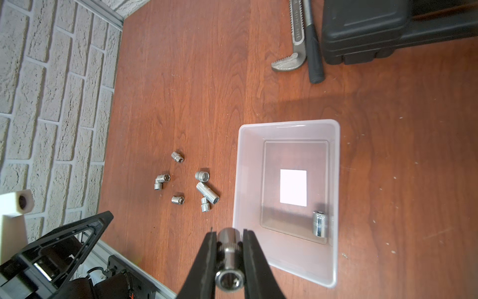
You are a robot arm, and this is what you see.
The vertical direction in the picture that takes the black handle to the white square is down.
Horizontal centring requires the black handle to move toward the left.
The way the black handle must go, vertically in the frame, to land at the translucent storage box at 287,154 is down.
